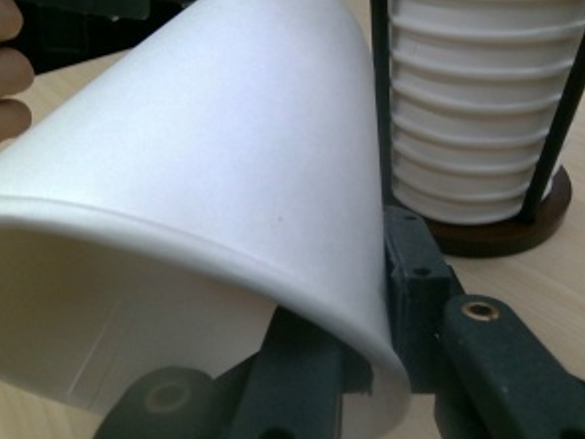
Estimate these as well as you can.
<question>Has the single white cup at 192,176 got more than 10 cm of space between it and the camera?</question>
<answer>No</answer>
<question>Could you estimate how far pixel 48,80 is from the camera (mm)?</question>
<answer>Somewhere near 418 mm.</answer>
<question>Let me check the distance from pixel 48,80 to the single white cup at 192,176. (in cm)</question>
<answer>Roughly 42.9 cm in a straight line.</answer>
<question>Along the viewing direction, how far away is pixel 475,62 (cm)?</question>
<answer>The camera is 14.2 cm from pixel 475,62.</answer>
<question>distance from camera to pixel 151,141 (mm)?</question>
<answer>Estimated at 67 mm.</answer>
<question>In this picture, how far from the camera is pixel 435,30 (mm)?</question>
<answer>142 mm from the camera.</answer>
